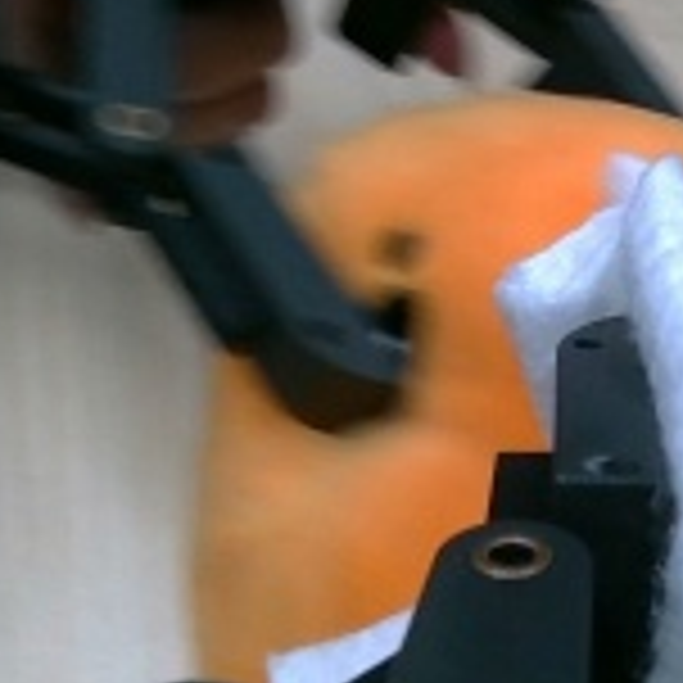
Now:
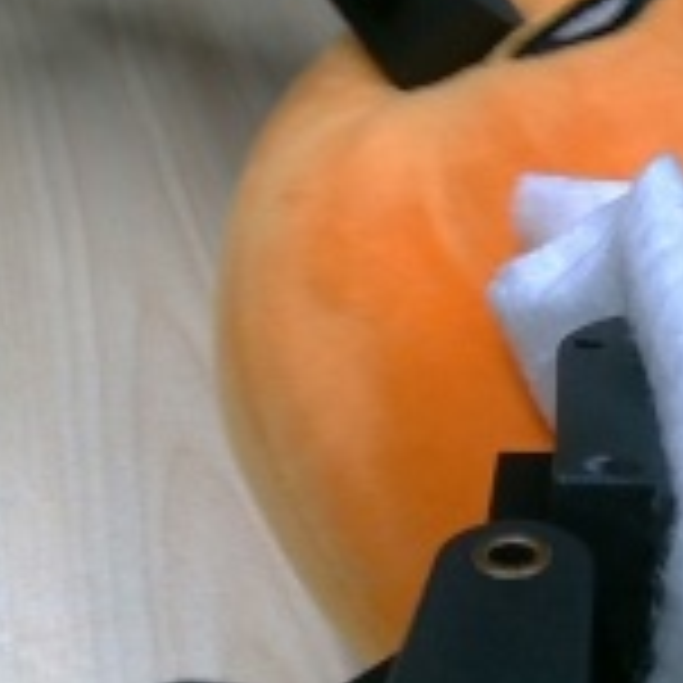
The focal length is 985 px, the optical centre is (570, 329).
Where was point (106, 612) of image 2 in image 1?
out of view
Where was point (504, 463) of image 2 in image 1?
on the gripper
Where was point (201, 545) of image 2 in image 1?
out of view
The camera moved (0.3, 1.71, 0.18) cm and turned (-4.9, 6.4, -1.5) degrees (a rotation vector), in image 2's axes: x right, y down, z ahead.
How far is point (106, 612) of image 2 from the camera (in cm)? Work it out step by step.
Same point in image 1: out of view, so can't triangulate
Estimated depth ≈ 17.2 cm
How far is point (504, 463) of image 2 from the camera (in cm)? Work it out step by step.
Same point in image 1: it moves with the camera, so can't triangulate
Estimated depth ≈ 9.0 cm
